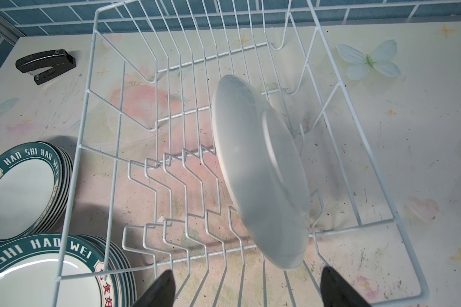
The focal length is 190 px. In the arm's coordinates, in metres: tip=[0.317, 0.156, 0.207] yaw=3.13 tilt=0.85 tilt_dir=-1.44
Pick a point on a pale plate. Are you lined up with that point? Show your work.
Pale plate: pixel (259, 158)
Going straight down, the gripper lands at: (265, 259)
Error right in the picture ~ 0.008 m (measured in the arm's xy plane; from this camera angle, the point appears left of the landing spot)
Error up in the picture ~ 0.066 m
Picture right, in the arm's axes = (cos(yaw), sin(yaw)) = (cos(3.13), sin(3.13)) = (-1.000, 0.012)
Picture up, in the arm's axes = (-sin(yaw), cos(yaw)) = (-0.012, -1.000)
Move = error right * picture right + error up * picture up = 0.008 * (-1.000, 0.012) + 0.066 * (-0.012, -1.000) = (-0.009, -0.066) m
New position = tip + move = (0.317, 0.156) + (-0.009, -0.066) = (0.308, 0.090) m
Length of the move = sqrt((-0.009)**2 + (-0.066)**2) = 0.067 m
Lined up (within 0.02 m)? 0.067 >= 0.02, so no
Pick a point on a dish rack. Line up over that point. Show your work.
Dish rack: pixel (262, 50)
Going straight down, the gripper lands at: (265, 259)
Error right in the picture ~ 0.012 m
Error up in the picture ~ 0.370 m
Picture right, in the arm's axes = (cos(yaw), sin(yaw)) = (cos(3.13), sin(3.13)) = (-1.000, 0.012)
Picture up, in the arm's axes = (-sin(yaw), cos(yaw)) = (-0.012, -1.000)
Move = error right * picture right + error up * picture up = 0.012 * (-1.000, 0.012) + 0.370 * (-0.012, -1.000) = (-0.016, -0.370) m
New position = tip + move = (0.317, 0.156) + (-0.016, -0.370) = (0.301, -0.214) m
Length of the move = sqrt((-0.016)**2 + (-0.370)**2) = 0.370 m
Lined up already (within 0.02 m)? 0.370 >= 0.02, so no
